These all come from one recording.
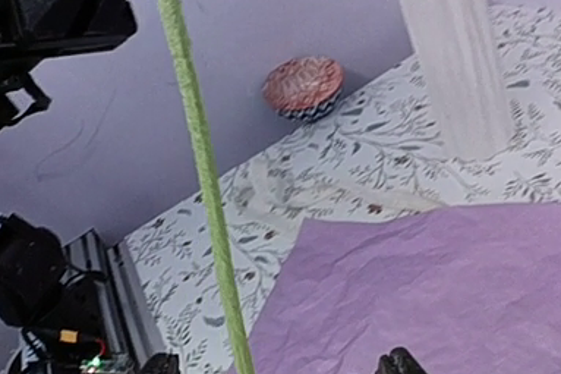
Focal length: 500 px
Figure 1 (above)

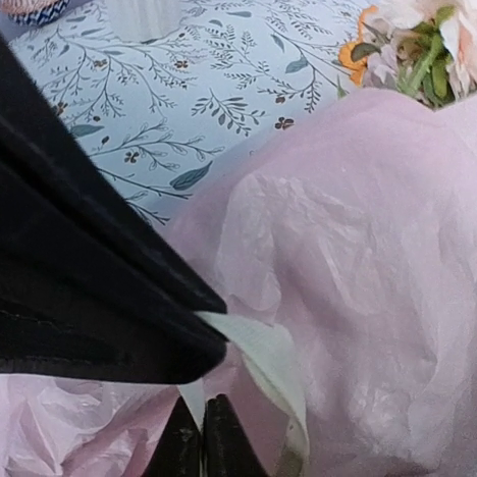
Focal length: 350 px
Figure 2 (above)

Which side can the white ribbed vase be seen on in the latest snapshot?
left
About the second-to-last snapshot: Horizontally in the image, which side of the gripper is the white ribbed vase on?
right
